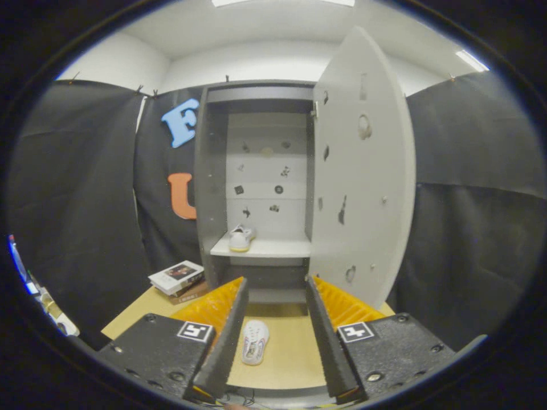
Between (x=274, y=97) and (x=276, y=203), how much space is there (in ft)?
1.572

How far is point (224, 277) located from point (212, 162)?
0.491 m

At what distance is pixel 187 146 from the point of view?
87.1cm

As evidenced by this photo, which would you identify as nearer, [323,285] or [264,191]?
[323,285]

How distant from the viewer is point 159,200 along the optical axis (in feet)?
2.896

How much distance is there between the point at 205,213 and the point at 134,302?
0.583 metres

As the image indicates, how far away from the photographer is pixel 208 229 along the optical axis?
0.556 meters

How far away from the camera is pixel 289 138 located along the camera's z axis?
74.3 centimetres

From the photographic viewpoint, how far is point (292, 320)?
53.8 cm

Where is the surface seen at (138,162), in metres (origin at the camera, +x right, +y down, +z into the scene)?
(-0.777, -0.290, 0.844)

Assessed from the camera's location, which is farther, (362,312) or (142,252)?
(142,252)

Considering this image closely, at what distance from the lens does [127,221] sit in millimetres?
815

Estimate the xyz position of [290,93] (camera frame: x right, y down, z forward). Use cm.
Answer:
(5.0, -38.4, 46.1)

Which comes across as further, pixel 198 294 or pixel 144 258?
pixel 144 258

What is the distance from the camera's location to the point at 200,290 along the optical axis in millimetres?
661

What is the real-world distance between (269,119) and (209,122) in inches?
12.08

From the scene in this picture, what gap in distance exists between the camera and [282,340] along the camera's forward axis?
439 mm
